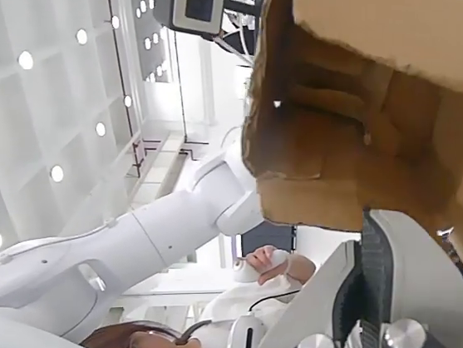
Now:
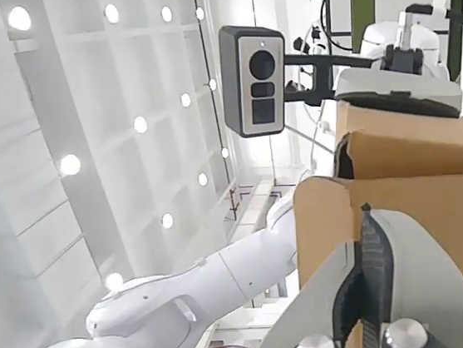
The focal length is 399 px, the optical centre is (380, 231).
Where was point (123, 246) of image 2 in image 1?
[2, 201]
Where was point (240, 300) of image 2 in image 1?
[157, 266]
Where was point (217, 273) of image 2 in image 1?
[130, 237]
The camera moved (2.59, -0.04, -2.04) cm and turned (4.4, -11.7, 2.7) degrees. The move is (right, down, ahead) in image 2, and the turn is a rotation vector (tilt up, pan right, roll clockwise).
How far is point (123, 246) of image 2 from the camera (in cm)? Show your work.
Match in image 1: (2, 201)
Lens distortion: too large to triangulate
Depth ≈ 447.3 cm
